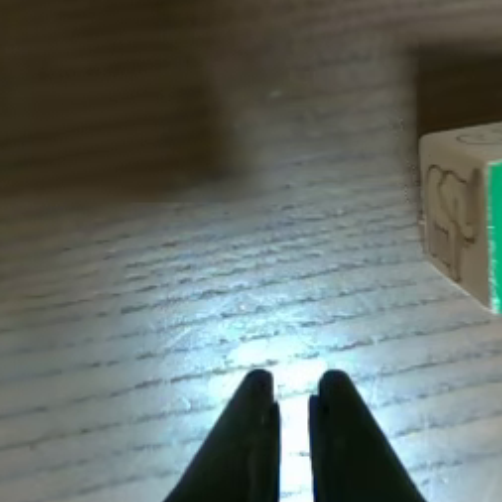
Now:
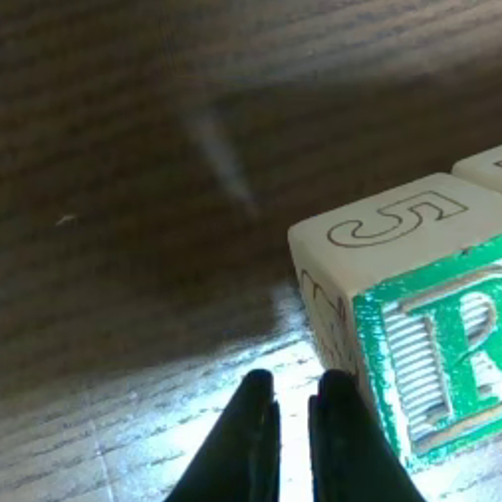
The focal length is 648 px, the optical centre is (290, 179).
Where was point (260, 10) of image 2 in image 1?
out of view
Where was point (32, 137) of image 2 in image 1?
[263, 26]
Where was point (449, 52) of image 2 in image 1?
out of view
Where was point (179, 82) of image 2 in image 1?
[373, 2]
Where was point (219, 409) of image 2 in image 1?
[356, 267]
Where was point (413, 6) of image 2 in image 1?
out of view
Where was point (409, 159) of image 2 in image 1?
out of view
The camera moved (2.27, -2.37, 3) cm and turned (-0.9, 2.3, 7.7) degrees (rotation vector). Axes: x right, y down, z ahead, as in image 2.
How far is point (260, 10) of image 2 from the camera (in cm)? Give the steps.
Same point in image 1: out of view, so can't triangulate
Estimated depth ≈ 9.7 cm
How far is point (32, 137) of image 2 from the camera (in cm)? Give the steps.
Same point in image 1: (263, 26)
Lens distortion: small
With the camera's turn undone = (263, 26) rotated by (0.9, -2.3, -7.7) degrees = (216, 22)
Parallax in x = 216 - 32 = 184 px
Pixels from centre = 216 - 290 = -74 px
Depth = (focal length · move right - pixels from centre · move ahead) / parallax = (648 · 2.27 - (-74) · 3) / 184 = (1470.96 - (-222)) / 184 = 1692.96 / 184 = 9.2 cm
